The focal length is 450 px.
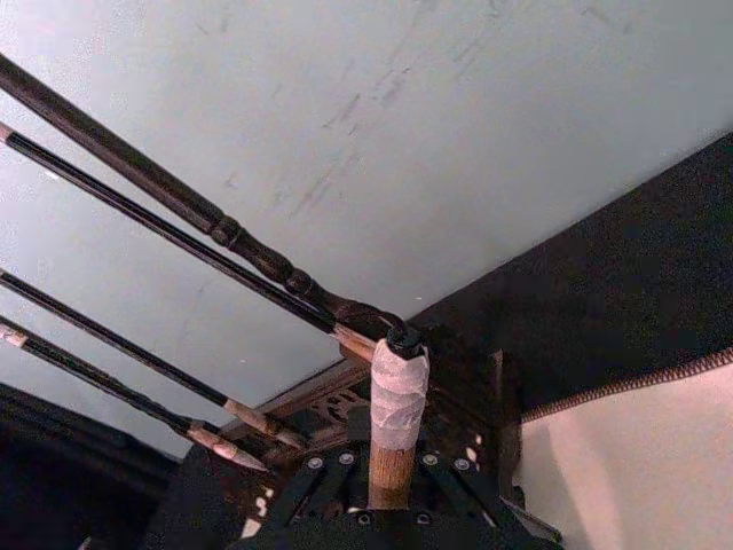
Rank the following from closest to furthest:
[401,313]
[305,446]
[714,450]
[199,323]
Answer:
[714,450], [305,446], [401,313], [199,323]

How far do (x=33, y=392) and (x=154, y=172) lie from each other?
3.169 feet

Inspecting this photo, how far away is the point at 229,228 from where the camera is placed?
0.654ft

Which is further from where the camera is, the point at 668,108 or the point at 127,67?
the point at 127,67

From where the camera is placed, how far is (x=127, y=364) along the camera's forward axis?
0.71m

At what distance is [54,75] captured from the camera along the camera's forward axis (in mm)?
354

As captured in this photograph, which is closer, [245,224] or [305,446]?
[305,446]

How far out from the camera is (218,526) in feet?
1.84

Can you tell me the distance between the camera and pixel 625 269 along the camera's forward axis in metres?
0.27

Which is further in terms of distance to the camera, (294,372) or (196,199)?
(294,372)

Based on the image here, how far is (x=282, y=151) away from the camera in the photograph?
36.0cm

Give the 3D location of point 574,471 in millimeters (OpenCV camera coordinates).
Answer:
(105, 98, 224)

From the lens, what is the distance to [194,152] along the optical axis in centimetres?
38.0

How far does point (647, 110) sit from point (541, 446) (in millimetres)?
214

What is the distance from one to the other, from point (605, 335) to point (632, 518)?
100 millimetres

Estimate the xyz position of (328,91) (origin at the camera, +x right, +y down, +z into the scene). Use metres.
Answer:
(-0.025, -0.129, 0.315)

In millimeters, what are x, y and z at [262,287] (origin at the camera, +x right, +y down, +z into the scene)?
(-46, 5, 204)

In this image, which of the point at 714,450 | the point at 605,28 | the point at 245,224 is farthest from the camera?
the point at 245,224

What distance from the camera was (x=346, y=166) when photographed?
1.171 ft

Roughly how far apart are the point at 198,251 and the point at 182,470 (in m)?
0.81

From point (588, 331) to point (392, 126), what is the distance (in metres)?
0.19

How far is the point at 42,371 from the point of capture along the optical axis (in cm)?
81.4

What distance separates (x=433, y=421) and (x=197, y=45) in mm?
291
